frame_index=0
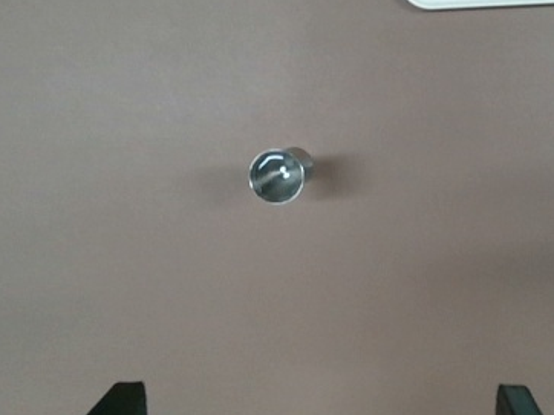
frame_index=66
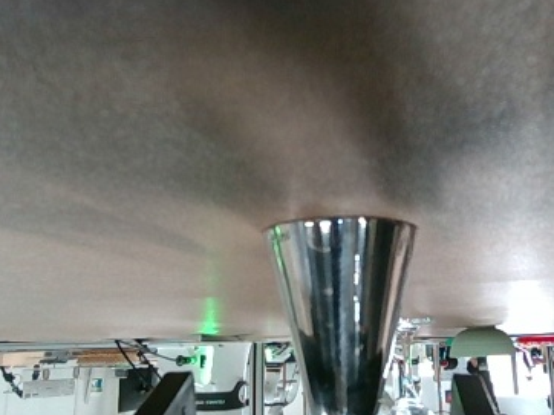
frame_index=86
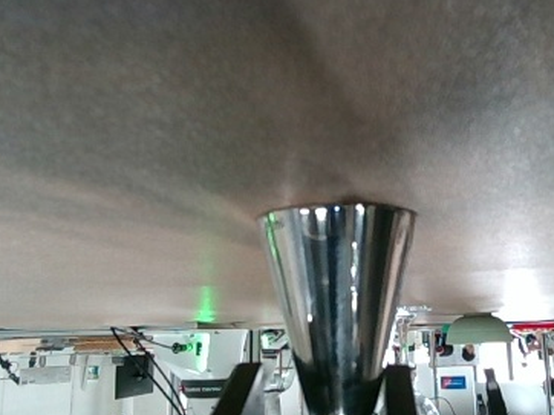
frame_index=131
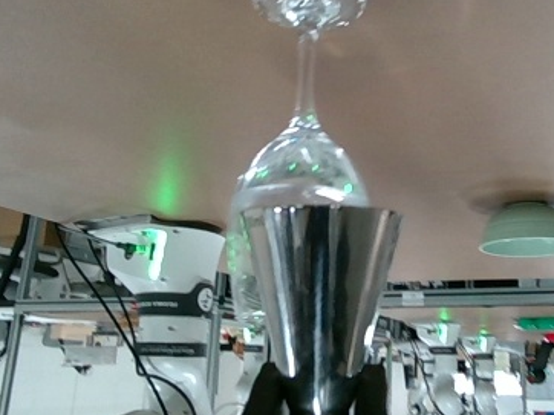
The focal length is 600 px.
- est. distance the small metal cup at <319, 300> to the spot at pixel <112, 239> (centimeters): 91.8
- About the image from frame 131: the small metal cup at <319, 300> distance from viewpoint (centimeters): 13.9
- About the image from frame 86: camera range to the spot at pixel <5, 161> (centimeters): 10.3
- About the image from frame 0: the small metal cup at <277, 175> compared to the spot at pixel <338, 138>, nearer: small metal cup at <277, 175>
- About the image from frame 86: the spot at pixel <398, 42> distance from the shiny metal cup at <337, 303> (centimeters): 8.3
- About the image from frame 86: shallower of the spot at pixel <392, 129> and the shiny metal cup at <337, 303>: spot at pixel <392, 129>
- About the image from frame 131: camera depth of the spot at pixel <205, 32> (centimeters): 41.5
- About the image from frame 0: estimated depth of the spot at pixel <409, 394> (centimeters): 64.2
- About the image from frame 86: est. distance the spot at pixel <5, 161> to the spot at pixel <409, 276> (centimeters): 22.6
